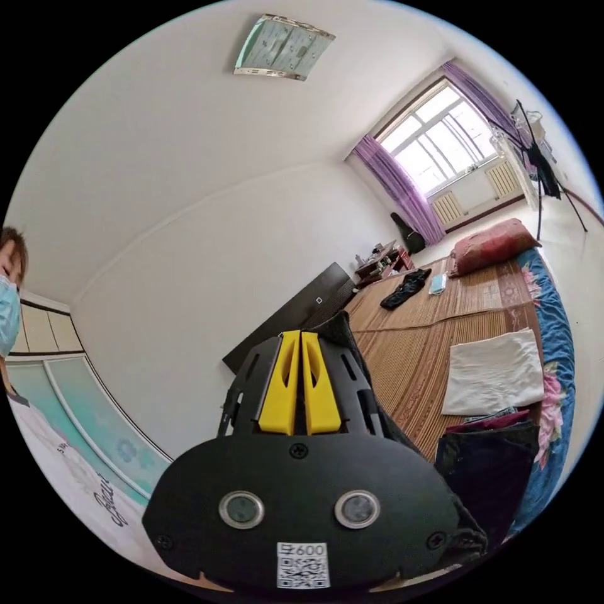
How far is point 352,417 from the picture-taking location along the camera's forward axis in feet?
0.193

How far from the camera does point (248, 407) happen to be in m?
0.063

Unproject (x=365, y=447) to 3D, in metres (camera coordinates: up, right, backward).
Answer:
(-0.043, 0.020, -0.043)

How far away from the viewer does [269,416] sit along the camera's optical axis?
0.198 ft

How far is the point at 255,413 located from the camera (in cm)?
6.1

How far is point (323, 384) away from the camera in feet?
0.247

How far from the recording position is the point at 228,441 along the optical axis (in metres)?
0.044

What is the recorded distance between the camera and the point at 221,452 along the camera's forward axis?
41 millimetres

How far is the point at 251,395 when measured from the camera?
69 mm

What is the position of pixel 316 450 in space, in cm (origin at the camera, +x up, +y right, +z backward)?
(-4.3, 0.4, -4.3)

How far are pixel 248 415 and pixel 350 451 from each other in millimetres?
40

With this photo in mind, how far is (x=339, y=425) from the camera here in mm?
57

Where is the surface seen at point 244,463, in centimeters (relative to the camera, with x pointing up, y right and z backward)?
(-4.5, -1.7, -3.8)
